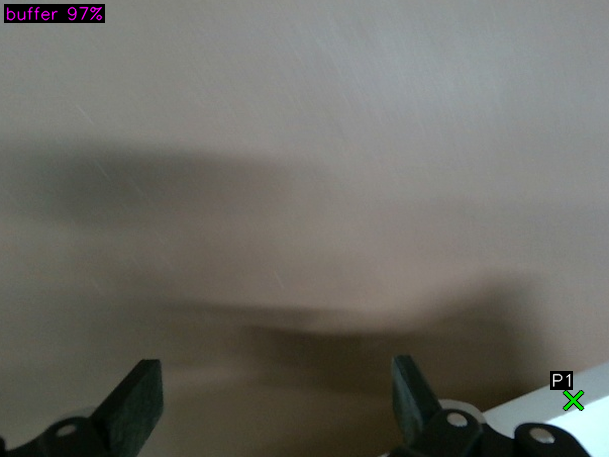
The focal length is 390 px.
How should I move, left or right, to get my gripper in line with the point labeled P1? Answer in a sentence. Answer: In the photo, the point labeled P1 is found to the right of the gripper.
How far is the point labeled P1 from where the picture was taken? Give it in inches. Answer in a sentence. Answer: The point labeled P1 sits 5.9 in from the camera.
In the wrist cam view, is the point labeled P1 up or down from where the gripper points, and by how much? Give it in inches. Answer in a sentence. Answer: The vertical component of the point labeled P1's offset from the gripper axis, in the wrist image, is 0.3 in down.
